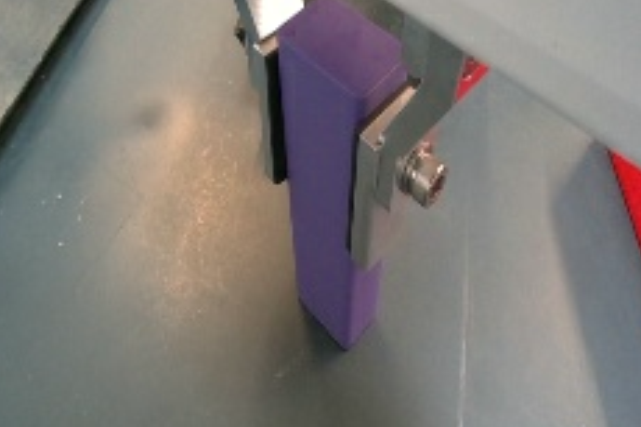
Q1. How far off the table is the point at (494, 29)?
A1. 0.133 meters

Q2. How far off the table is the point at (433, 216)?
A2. 0.000 meters

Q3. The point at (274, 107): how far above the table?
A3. 0.073 meters

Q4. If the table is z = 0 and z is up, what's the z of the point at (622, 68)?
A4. 0.137 meters

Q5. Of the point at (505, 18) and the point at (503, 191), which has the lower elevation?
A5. the point at (503, 191)

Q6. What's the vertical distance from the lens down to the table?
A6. 0.173 meters

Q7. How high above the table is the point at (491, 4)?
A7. 0.135 meters

